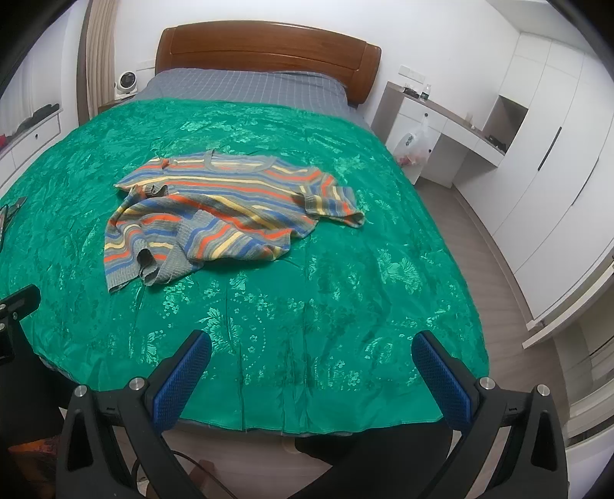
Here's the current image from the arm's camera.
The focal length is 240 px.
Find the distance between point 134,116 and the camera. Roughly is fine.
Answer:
0.67 metres
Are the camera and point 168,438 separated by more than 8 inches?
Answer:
Yep
